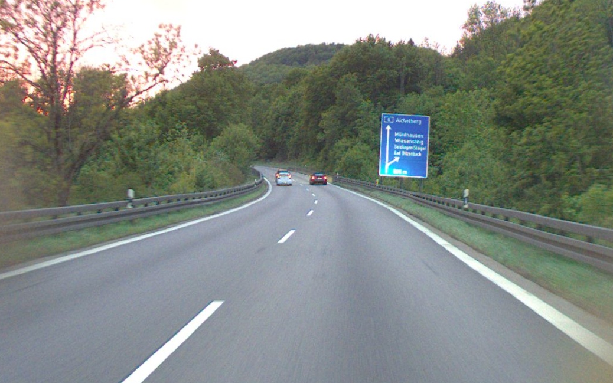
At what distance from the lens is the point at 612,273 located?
43.8ft

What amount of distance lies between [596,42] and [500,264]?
2488 cm

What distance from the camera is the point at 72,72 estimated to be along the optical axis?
1978 inches

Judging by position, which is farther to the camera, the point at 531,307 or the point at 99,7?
the point at 99,7

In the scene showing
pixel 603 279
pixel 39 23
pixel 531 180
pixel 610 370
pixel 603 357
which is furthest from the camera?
pixel 39 23

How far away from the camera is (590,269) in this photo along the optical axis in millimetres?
13599

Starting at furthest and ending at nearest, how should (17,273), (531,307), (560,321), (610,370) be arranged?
(17,273)
(531,307)
(560,321)
(610,370)

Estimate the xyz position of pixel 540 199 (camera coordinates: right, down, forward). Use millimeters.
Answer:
(10155, 336, 40856)

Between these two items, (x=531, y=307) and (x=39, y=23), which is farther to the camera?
(x=39, y=23)

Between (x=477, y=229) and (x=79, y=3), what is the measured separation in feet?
115

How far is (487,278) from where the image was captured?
607 inches

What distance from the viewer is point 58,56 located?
46.8 meters

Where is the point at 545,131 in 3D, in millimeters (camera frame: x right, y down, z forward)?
(10309, -2470, 40491)

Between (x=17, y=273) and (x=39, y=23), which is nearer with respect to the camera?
(x=17, y=273)

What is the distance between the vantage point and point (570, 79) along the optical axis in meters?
42.5

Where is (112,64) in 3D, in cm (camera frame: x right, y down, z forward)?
(-1062, -665, 5328)

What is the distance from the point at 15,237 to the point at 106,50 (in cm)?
3347

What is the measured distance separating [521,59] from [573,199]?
49.5 ft

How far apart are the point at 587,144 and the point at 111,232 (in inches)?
1012

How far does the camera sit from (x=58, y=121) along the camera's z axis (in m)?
50.3

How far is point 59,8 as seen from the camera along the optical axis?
48375 mm

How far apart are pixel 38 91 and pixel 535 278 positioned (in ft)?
132

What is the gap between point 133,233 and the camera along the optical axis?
28.4 m
